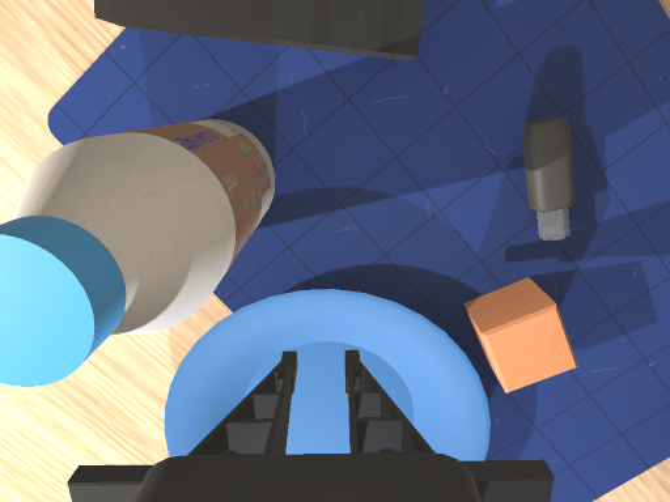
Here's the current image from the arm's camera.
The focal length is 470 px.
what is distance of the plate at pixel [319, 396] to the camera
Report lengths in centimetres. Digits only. 25.3
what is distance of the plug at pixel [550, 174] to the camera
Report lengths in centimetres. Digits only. 20.4
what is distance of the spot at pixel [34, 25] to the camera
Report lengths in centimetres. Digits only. 20.2
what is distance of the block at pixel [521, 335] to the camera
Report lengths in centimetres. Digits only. 20.6
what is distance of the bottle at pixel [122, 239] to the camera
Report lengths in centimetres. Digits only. 9.9
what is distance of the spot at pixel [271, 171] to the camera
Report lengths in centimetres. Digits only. 21.2
